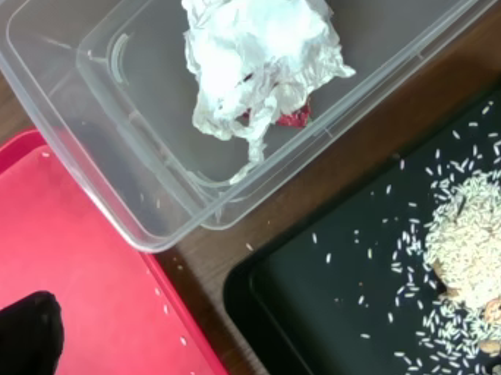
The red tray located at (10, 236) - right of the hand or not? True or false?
False

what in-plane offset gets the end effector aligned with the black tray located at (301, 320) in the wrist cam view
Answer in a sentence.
Shift 8 millimetres right and 193 millimetres down.

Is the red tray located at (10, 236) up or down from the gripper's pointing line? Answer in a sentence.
It's down.

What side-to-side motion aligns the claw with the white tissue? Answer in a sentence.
It comes to 20 millimetres left.

